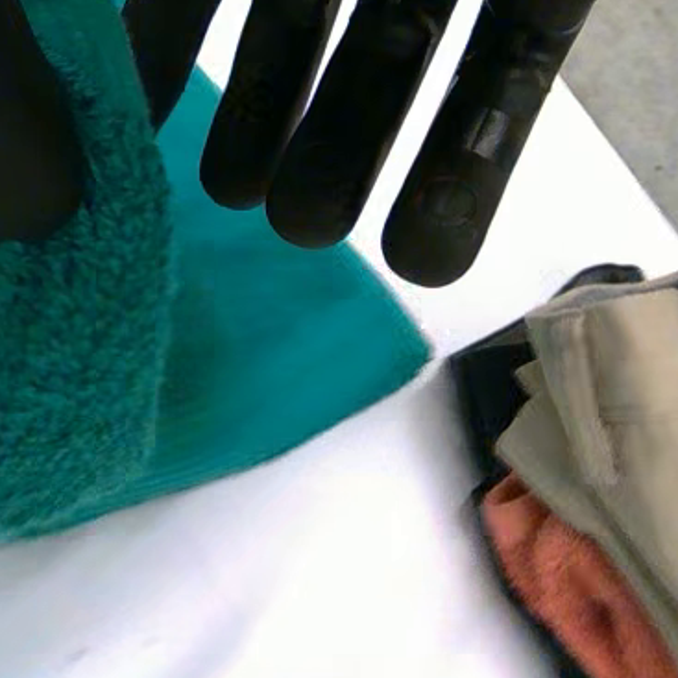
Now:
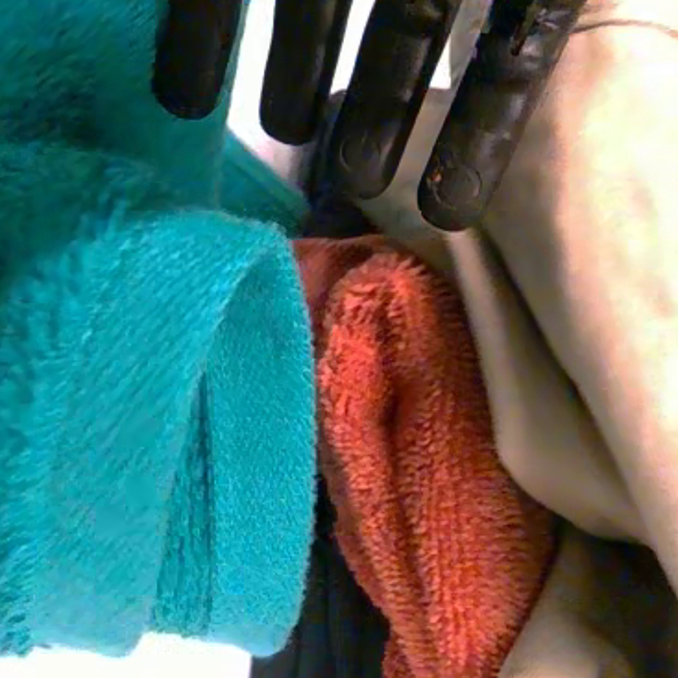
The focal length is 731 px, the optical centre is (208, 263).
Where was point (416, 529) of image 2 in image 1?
out of view
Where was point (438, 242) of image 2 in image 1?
[598, 525]
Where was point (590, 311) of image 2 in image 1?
out of view
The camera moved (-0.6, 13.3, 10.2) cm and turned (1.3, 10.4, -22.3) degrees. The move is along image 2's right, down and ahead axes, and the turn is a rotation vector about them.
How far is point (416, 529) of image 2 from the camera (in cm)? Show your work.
In image 1: out of view, so can't triangulate
Estimated depth ≈ 14.9 cm
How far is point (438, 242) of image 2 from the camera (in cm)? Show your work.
In image 1: (598, 525)
Lens distortion: small
With the camera's turn undone = (598, 525) rotated by (-1.3, -10.4, 22.3) degrees = (326, 624)
Disparity in y = 624 − 242 = 382 px
Pixels from centre = 624 − 263 = 361 px
Depth = (focal length × move down − pixels from centre × move ahead) / disparity = (731 × 13.3 − 361 × 10.2) / 382 = (9722.3 − 3682.2) / 382 = 6040.1 / 382 = 15.8 cm
